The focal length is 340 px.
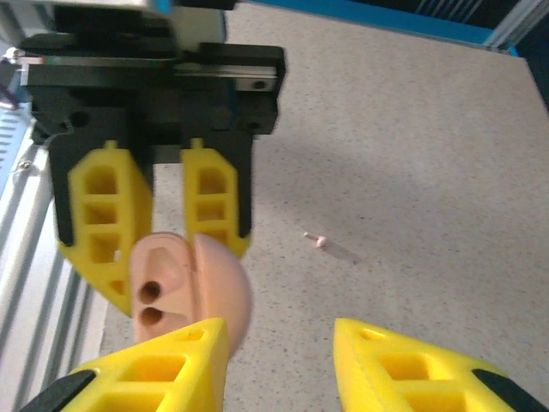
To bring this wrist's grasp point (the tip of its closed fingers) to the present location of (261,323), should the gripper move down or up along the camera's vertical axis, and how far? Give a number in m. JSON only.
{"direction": "down", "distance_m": 0.090}

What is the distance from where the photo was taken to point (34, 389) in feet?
0.998

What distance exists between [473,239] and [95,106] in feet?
1.643

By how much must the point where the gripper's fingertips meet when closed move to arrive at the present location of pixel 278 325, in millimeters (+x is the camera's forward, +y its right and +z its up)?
(279, 1, -94)

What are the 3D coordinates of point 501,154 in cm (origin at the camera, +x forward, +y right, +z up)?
(55.7, 37.8, 9.1)

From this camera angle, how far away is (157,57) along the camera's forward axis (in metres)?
0.120

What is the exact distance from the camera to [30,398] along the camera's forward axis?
0.989 ft

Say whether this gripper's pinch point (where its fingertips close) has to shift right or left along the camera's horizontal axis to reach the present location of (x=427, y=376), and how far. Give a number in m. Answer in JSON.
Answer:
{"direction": "right", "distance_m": 0.030}

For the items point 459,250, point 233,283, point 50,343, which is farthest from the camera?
point 459,250

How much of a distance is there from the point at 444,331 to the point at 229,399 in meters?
0.267

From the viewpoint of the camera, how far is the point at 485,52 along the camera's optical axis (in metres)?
0.670

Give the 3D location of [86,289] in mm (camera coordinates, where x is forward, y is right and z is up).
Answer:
(349, -199, -84)

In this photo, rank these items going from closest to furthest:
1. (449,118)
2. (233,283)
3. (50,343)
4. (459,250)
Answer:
(233,283), (50,343), (459,250), (449,118)

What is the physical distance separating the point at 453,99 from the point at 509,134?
0.378 ft

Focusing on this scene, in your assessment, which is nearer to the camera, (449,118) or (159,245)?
(159,245)

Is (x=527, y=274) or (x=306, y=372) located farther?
(x=527, y=274)

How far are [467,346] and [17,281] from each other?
510 mm

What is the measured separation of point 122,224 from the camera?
0.383 ft

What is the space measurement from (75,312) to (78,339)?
2.7 cm

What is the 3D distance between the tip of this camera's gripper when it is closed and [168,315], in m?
0.045

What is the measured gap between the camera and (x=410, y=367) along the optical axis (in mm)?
71

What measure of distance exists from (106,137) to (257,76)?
0.200ft

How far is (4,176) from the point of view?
0.378 m

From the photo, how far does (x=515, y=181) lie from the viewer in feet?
1.763

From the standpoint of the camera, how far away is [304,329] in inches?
14.80

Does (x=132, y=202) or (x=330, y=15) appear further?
(x=330, y=15)

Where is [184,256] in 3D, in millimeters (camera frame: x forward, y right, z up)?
(118, -32, -16)
